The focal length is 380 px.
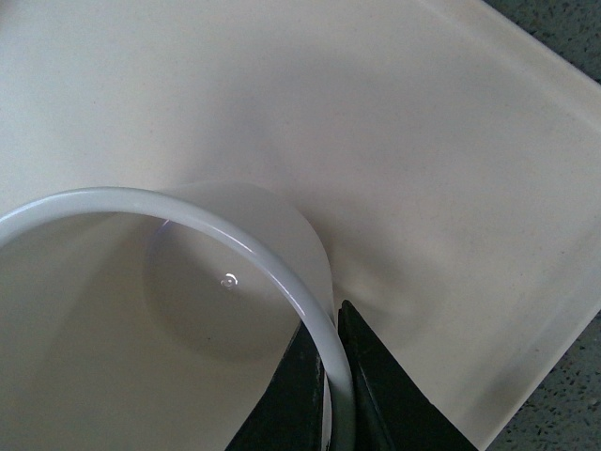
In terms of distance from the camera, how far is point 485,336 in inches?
6.49

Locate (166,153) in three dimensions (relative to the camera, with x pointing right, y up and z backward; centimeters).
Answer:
(-6.0, 3.4, -16.8)

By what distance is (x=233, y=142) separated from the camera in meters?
0.167

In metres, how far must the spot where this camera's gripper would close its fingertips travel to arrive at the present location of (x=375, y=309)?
0.072

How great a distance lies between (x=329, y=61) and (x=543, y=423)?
18.9 cm

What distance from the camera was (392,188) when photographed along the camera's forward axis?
0.542 ft

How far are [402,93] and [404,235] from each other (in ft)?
0.206

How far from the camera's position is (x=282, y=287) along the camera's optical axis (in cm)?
6.9

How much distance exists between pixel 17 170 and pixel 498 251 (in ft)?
0.727

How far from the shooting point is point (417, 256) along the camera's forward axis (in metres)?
0.165

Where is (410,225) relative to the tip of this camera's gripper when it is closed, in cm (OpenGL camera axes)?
(4.1, 2.4, -6.5)

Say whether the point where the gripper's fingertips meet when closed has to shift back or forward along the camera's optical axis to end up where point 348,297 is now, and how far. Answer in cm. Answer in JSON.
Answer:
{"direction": "forward", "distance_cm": 6.6}

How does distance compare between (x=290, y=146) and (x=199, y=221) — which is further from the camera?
(x=290, y=146)

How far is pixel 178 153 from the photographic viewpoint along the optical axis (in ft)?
0.551

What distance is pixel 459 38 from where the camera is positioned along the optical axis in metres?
0.163

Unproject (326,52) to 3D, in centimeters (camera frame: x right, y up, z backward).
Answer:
(1.1, 7.9, -16.5)

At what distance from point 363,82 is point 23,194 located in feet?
0.538

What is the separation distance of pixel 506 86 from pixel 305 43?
91 mm

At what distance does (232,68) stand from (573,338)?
0.191m

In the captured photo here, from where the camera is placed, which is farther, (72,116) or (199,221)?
(72,116)

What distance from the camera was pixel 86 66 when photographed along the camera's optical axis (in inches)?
6.66

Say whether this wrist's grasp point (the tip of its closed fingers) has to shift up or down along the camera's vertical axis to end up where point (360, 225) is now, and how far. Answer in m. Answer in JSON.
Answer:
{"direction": "up", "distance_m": 0.024}

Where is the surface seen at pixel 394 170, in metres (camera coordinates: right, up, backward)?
(0.041, 0.026, -0.165)

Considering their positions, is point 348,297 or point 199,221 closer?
point 199,221

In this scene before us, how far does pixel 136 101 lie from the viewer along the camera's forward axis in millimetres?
168
